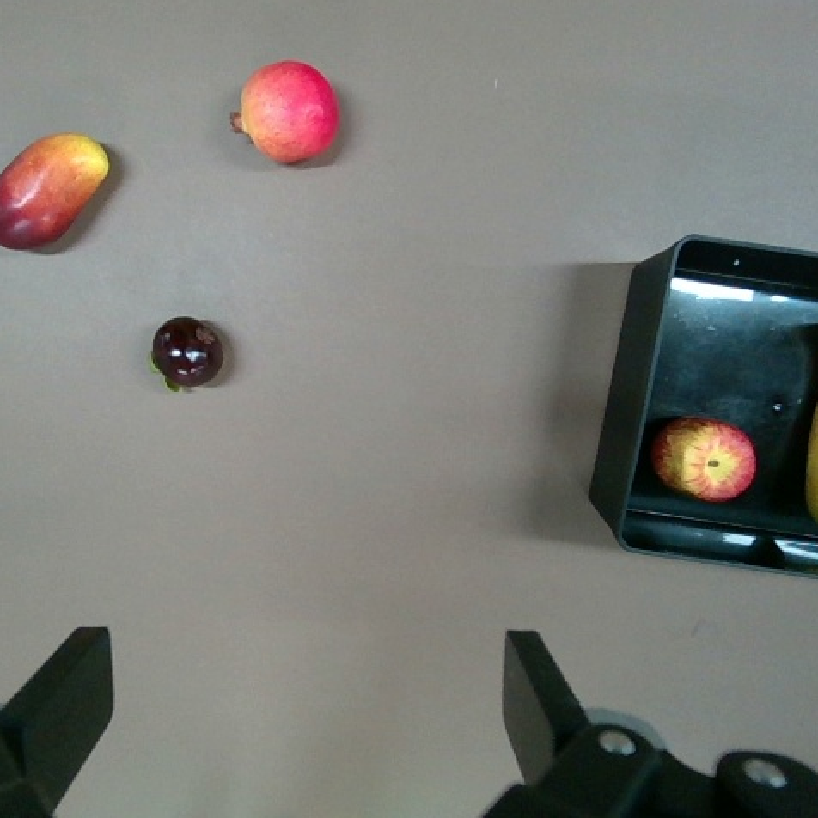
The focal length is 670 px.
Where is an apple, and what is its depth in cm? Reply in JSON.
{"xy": [705, 457], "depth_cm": 53.5}
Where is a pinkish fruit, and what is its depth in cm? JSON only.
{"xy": [287, 114], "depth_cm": 51.2}
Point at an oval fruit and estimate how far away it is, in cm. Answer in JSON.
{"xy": [31, 203], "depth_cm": 54.5}
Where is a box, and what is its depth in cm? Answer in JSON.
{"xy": [734, 335], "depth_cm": 58.5}
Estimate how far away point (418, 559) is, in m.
0.626
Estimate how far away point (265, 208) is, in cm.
58.9
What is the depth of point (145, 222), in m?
0.595
